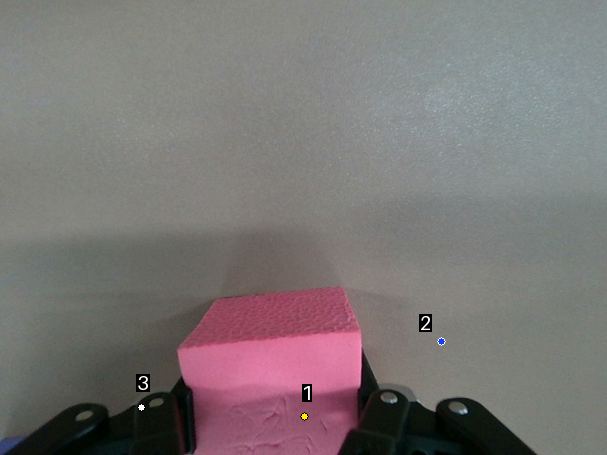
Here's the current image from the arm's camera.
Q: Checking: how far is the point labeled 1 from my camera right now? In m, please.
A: I'd say 0.121 metres.
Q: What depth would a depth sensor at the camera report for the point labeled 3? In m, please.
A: About 0.110 metres.
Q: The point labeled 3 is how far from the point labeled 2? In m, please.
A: Roughly 0.133 metres.
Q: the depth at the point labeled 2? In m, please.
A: Estimated at 0.177 metres.
